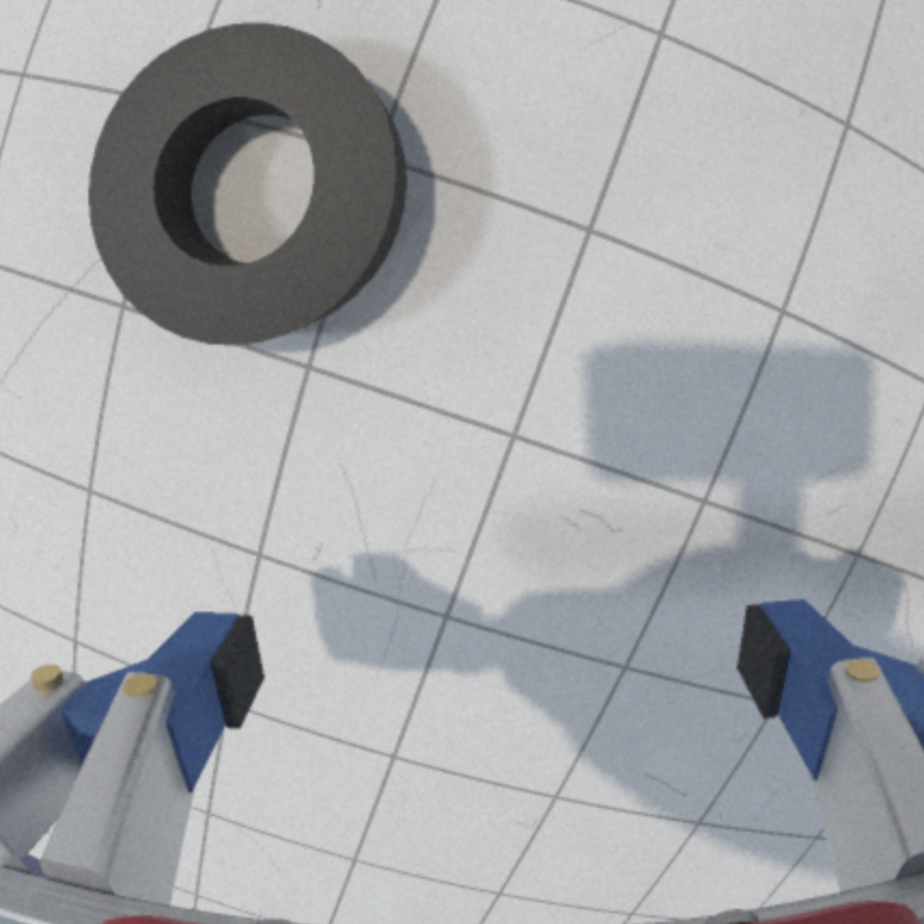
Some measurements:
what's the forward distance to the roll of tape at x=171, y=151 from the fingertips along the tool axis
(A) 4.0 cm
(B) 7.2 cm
(A) 4.0 cm
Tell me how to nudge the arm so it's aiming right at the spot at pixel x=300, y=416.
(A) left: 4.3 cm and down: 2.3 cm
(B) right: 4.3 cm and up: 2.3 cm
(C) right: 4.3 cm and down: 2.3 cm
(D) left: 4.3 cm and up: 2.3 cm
(D) left: 4.3 cm and up: 2.3 cm
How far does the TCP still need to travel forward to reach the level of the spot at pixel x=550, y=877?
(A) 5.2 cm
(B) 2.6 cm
(A) 5.2 cm
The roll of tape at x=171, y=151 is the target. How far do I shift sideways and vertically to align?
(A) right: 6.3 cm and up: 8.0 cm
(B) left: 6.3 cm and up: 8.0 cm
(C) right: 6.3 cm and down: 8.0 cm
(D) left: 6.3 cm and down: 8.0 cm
(B) left: 6.3 cm and up: 8.0 cm
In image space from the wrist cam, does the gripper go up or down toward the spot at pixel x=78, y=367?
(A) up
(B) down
(A) up
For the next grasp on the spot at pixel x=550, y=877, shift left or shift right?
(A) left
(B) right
(B) right
